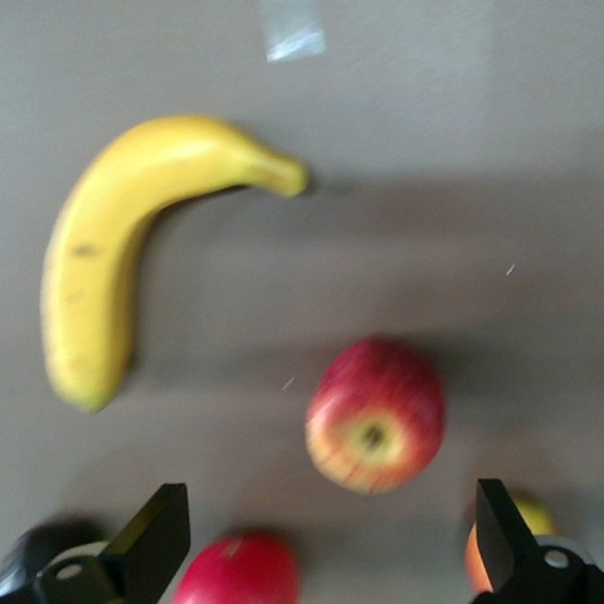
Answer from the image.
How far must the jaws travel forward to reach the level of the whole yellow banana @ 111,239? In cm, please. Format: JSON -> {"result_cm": 7.6}
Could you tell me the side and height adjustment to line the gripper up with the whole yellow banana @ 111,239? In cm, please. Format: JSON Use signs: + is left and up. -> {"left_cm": 11.2, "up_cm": 8.8}
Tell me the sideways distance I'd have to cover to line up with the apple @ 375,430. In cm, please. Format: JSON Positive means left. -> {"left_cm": -1.5}
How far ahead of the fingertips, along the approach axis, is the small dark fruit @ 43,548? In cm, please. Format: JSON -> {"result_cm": 13.8}
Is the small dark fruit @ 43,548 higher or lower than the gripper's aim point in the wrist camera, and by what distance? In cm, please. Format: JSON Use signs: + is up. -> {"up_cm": -10.5}
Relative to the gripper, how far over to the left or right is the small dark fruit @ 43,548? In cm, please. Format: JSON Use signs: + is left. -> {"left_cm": 19.8}
